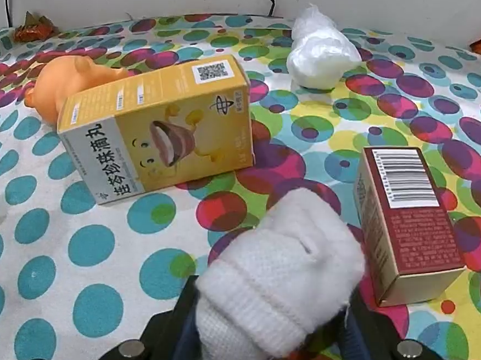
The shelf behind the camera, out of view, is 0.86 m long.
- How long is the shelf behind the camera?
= 0.86 m
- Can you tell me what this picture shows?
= A gripper is at a bundle of white fabric on a colourful dotted cloth, with a yellow box, a dark red box, an orange toy and a wad of white plastic around it.
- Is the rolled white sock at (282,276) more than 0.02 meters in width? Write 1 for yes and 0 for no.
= 1
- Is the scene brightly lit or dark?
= Brightly lit
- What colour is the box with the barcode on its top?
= The box with the barcode is dark red.
